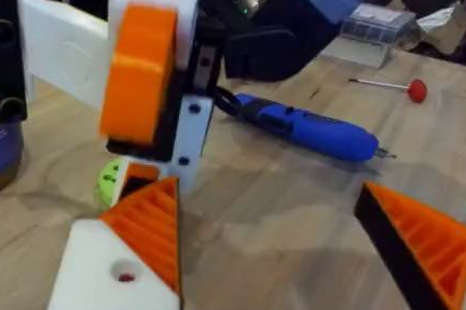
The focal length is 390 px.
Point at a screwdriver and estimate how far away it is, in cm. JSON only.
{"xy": [331, 136], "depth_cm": 49.0}
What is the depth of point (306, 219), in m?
0.419
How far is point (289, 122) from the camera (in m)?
0.515
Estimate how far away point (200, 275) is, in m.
0.355
